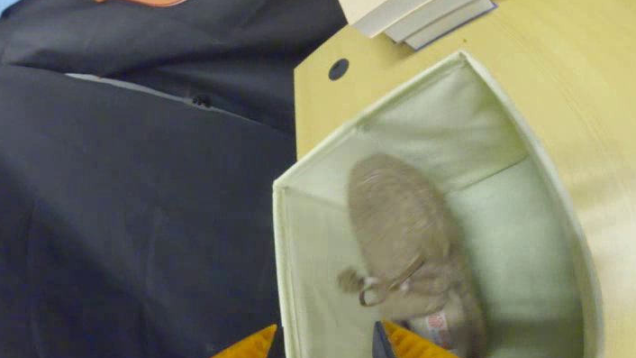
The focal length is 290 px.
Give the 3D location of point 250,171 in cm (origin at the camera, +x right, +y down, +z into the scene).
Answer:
(-19.4, -2.7, 84.4)

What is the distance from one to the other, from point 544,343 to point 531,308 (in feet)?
0.138

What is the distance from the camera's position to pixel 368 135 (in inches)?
8.04

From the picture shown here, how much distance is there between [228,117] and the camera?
0.838 m

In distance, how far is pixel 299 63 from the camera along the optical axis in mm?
780

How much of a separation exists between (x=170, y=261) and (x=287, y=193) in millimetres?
574

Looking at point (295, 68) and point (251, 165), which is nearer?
point (295, 68)

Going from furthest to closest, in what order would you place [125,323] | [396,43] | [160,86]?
[160,86]
[125,323]
[396,43]

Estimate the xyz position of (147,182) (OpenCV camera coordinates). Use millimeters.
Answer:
(-431, -3, 662)

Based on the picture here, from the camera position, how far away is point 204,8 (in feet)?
1.870

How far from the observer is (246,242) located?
30.79 inches

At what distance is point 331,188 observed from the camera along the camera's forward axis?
10.01 inches

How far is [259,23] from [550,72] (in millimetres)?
643

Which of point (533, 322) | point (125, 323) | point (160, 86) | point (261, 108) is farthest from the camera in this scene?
point (261, 108)

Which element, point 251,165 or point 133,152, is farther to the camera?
point 251,165

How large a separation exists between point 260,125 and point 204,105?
19.2 centimetres

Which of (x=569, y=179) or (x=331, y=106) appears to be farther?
(x=331, y=106)

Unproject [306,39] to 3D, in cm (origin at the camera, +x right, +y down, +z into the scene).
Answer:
(-3.1, -42.5, 70.0)

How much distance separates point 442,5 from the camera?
309 millimetres

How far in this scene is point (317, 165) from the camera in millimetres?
234

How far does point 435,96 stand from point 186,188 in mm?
695

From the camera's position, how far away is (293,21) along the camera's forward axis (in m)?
0.641

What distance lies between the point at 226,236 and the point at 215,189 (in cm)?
14.8
